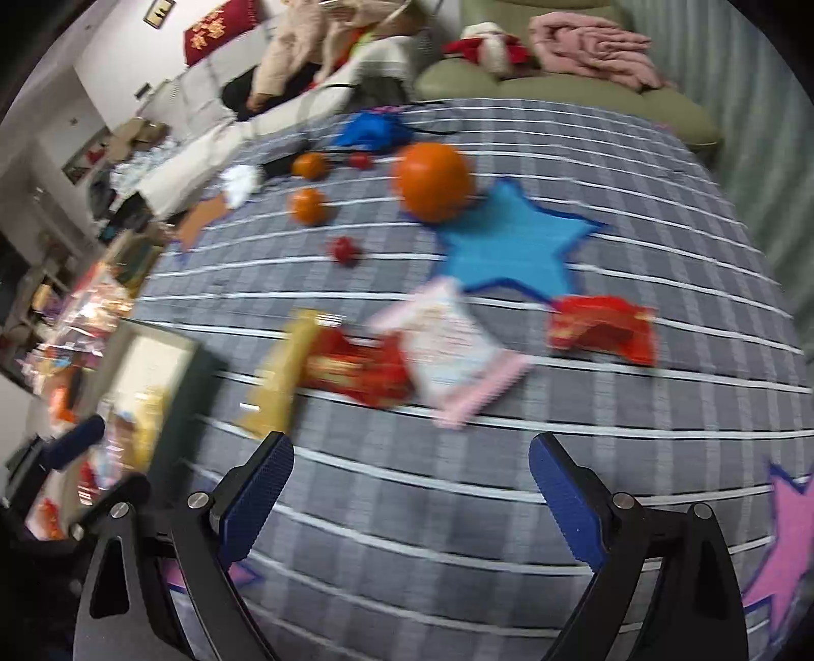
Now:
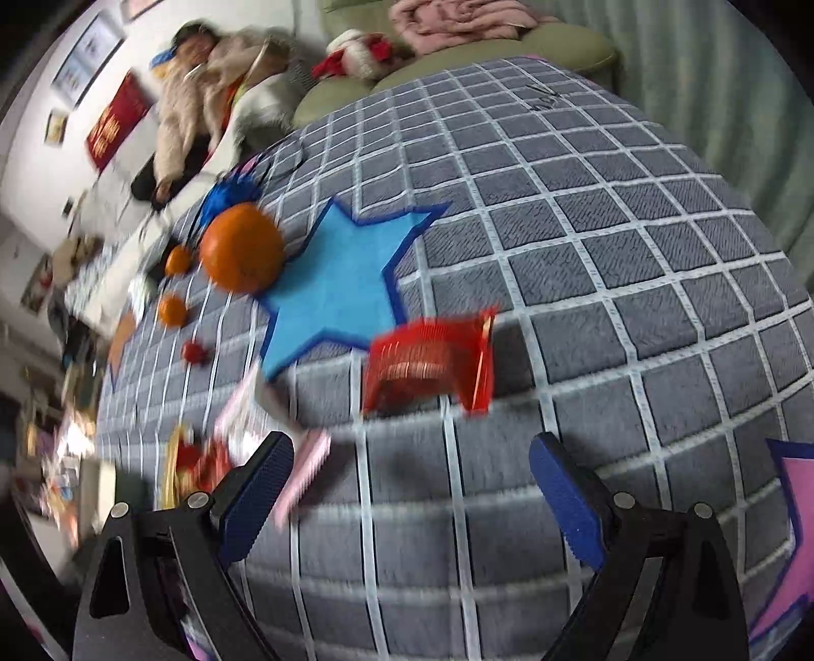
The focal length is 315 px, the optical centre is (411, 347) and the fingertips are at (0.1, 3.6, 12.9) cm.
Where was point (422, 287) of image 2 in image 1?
[587, 276]
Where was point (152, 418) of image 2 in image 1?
[251, 305]
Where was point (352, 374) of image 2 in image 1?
[531, 319]
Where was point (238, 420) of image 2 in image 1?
[431, 323]
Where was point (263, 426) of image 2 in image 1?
[472, 334]
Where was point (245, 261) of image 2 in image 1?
[451, 193]
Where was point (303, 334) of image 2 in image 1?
[484, 273]
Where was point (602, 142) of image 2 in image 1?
[712, 226]
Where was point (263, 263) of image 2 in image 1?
[460, 201]
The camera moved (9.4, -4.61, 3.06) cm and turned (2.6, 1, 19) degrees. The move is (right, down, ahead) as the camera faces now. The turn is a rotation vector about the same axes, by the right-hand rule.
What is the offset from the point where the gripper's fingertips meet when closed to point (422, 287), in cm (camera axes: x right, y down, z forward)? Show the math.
Same point in image 1: (587, 276)
Lens distortion: too large to triangulate
Depth by eye ≈ 16.4 cm
Right of the camera = (x - centre x) · depth / focal length = (422 - 411) · 16.4 / 315 = 0.6 cm
Down from the camera = (y - centre y) · depth / focal length = (287 - 347) · 16.4 / 315 = -3.1 cm
From the fingertips = (right, down, depth) - fingertips = (0.6, -3.1, 16.4) - (0.1, 3.6, 12.9) = (0.5, -6.7, 3.5) cm
Is that point where the fingertips would close? no
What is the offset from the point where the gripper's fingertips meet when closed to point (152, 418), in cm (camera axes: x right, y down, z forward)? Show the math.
Same point in image 1: (251, 305)
Lens distortion: too large to triangulate
Depth by eye ≈ 21.8 cm
Right of the camera ≈ -24.5 cm
Down from the camera ≈ 6.8 cm
From the fingertips = (right, down, depth) - fingertips = (-24.5, 6.8, 21.8) - (0.1, 3.6, 12.9) = (-24.6, 3.2, 8.9) cm
Is that point where the fingertips would close? no
